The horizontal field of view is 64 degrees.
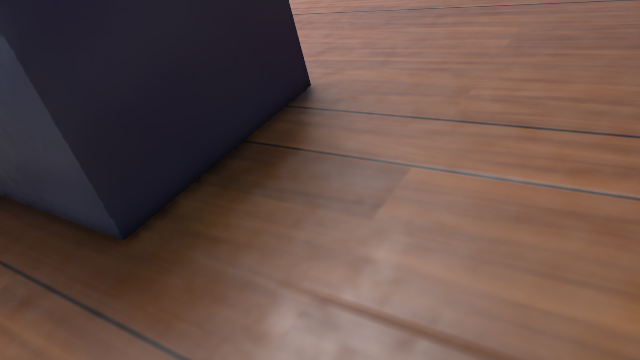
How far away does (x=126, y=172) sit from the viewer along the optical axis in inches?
28.86

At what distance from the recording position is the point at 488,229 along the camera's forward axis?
0.59 meters

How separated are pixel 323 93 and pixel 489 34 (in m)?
0.37

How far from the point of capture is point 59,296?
0.68 m

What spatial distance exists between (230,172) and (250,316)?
1.068 feet

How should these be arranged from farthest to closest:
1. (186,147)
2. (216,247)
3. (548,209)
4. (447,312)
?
(186,147) → (216,247) → (548,209) → (447,312)

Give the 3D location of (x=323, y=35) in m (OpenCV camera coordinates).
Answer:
(0.009, -0.368, 1.303)

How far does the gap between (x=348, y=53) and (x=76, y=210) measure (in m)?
0.67

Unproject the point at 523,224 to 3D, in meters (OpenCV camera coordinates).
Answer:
(0.233, 0.051, 0.584)

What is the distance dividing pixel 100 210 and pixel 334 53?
2.165 ft

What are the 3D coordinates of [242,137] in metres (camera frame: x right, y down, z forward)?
(-0.139, -0.076, 0.915)

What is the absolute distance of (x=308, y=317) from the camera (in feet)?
1.79

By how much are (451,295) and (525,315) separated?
7.3 centimetres

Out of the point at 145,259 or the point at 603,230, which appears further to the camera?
the point at 145,259

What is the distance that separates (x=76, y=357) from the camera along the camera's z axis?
22.69 inches

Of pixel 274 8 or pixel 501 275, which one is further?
pixel 274 8

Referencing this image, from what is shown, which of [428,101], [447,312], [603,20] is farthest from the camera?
[603,20]

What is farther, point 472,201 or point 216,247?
point 216,247

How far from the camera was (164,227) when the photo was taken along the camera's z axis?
75.1cm

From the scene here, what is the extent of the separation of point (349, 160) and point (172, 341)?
14.47 inches

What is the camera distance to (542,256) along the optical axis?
0.54m

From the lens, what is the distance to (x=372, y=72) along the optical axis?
103.8cm

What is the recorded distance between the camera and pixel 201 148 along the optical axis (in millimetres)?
841
